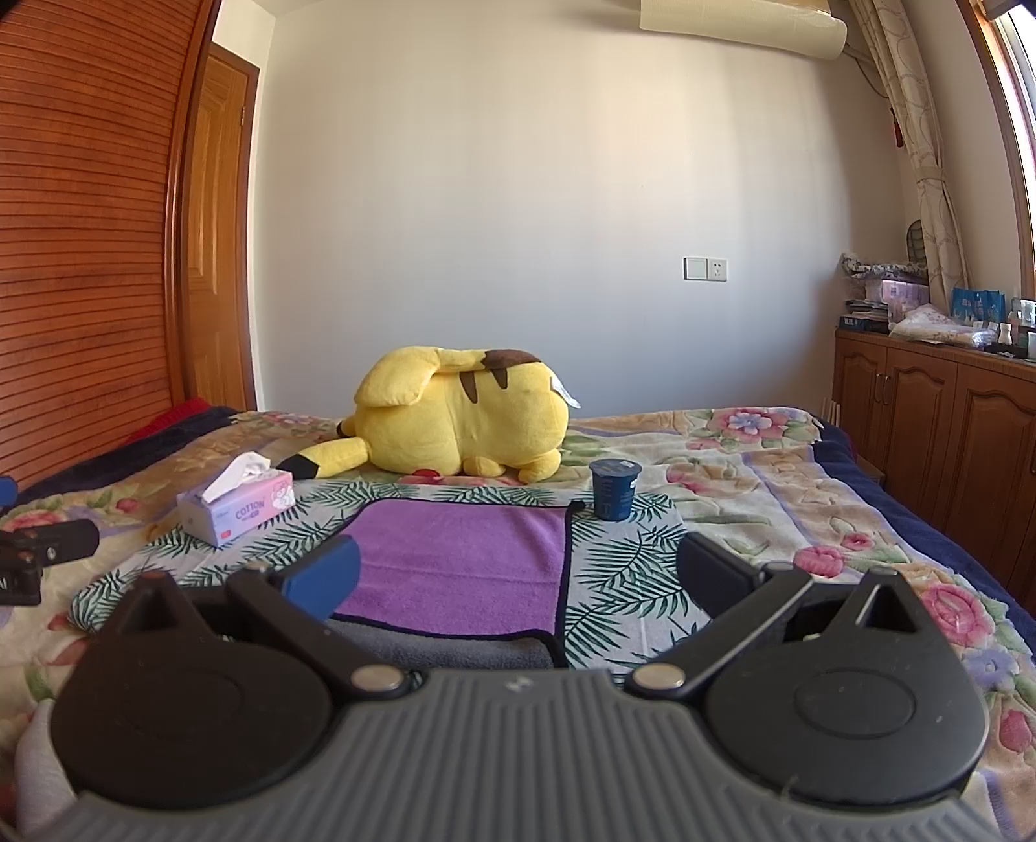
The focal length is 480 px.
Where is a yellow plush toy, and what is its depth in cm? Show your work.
Location: (480, 413)
Edge pixels: (428, 468), (430, 347)
Apparent size = sqrt((430 - 428)^2 + (468 - 347)^2) = 121 px
Physical size: about 20.8 cm
Distance from the camera = focal length * physical size / apparent size = 480 * 20.8 / 121 = 82.5 cm
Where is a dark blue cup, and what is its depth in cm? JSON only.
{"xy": [613, 475], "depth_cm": 57.3}
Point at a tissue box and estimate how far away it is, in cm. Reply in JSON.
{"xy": [217, 521], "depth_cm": 48.1}
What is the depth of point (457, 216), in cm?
166.6
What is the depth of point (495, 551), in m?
0.507
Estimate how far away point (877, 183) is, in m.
1.386
